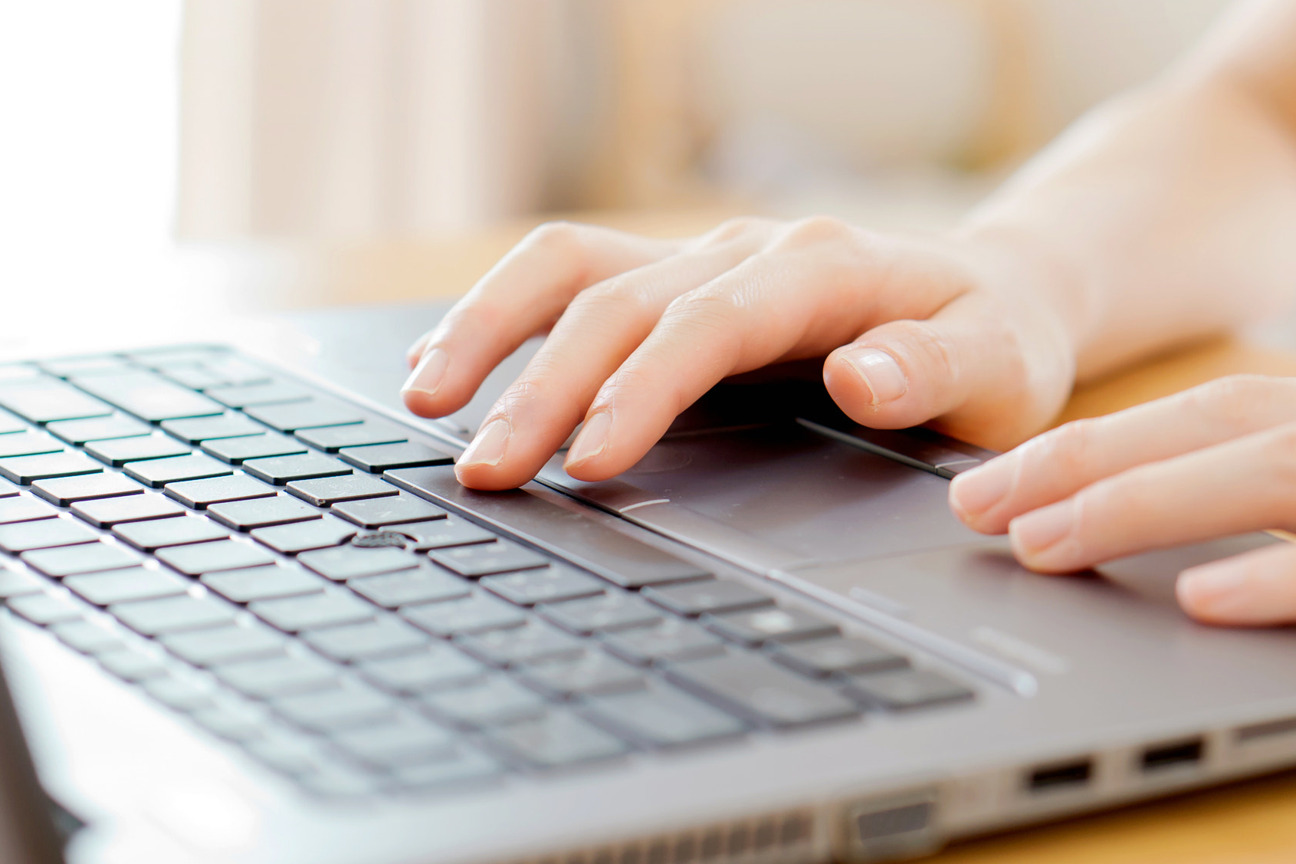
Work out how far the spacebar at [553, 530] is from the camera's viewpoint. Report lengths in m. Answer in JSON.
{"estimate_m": 0.518}
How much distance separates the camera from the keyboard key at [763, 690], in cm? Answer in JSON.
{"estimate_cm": 42.6}
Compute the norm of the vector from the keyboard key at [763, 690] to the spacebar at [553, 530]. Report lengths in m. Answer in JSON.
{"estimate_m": 0.106}
